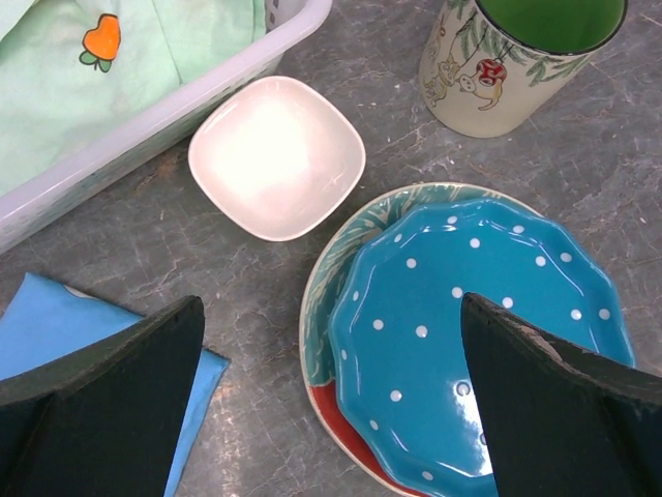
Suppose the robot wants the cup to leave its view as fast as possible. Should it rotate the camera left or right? Left.
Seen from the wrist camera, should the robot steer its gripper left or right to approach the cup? Right.
